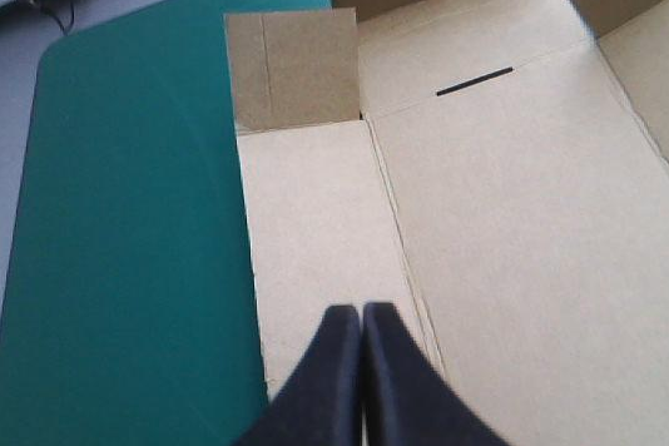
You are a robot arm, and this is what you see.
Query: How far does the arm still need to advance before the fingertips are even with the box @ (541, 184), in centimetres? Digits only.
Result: 28.6
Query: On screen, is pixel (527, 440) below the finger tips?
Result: yes
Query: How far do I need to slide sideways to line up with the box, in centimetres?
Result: right 12.6
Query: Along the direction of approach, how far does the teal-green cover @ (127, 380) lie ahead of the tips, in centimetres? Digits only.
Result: 25.2
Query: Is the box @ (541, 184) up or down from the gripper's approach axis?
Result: down
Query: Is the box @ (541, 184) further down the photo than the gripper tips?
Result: no
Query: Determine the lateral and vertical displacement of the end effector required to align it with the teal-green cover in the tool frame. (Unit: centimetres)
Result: left 15.5; down 20.4
